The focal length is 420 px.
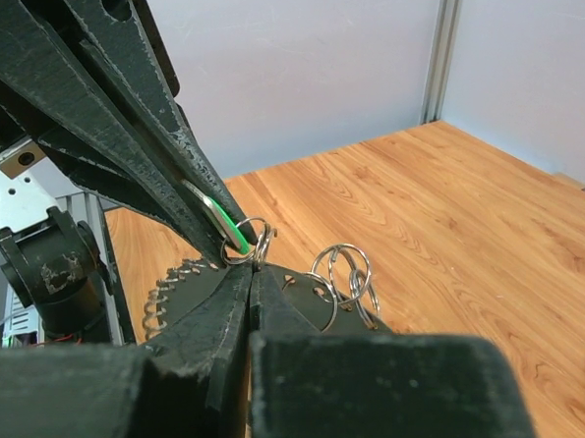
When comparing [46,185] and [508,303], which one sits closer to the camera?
[508,303]

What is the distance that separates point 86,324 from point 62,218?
0.445 feet

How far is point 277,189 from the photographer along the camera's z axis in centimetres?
71.5

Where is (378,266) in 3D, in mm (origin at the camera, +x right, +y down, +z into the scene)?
(111, 62, 560)

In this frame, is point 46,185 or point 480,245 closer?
point 480,245

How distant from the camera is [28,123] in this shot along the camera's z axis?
5.33 inches

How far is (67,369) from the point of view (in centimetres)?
3.2

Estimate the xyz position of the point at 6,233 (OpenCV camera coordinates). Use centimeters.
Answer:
(-26.6, 1.3, 37.5)

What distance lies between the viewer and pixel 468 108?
2.860 feet

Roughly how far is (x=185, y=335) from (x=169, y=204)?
5.1 cm

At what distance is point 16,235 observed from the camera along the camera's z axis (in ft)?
1.245

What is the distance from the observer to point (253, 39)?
705mm

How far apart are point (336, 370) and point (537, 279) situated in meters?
0.589

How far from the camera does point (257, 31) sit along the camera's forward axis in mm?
702

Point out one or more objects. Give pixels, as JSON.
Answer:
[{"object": "small split ring", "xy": [259, 245]}]

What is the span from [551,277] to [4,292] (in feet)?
2.295

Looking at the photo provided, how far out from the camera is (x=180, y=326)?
87mm

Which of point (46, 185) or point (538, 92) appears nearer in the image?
point (46, 185)
